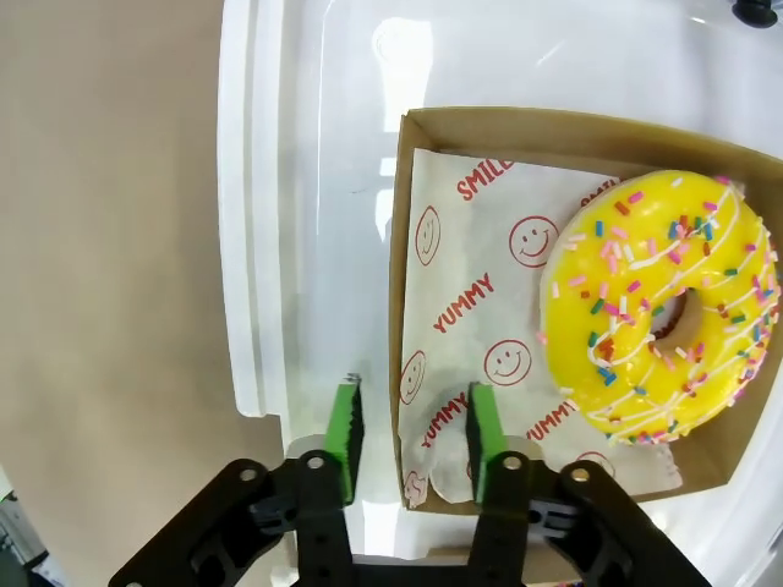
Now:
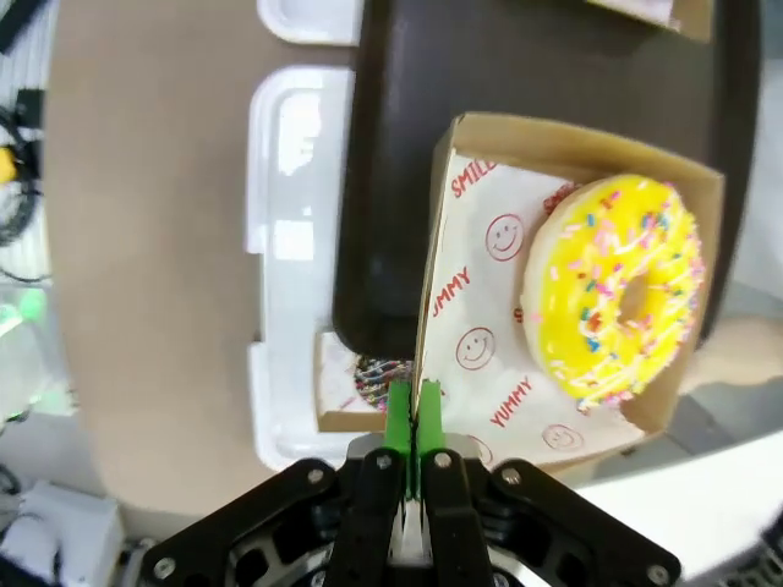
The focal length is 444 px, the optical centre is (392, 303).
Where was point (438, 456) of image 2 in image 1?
on the gripper
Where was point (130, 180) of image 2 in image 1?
[24, 214]
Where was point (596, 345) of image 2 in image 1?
moved
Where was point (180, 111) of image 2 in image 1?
[99, 55]
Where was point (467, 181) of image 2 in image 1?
moved
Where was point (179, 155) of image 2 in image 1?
[96, 157]
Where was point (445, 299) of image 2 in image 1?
moved
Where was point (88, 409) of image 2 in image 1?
[53, 549]
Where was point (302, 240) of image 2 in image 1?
hidden
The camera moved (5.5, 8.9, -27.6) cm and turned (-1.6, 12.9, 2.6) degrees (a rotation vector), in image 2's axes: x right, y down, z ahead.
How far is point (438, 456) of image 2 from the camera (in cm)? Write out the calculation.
Match in image 1: it moves with the camera, so can't triangulate
Depth by eye: about 10.9 cm
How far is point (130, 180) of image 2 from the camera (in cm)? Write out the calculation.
Match in image 1: (24, 214)
Lens distortion: too large to triangulate
Depth by eye: about 39.3 cm
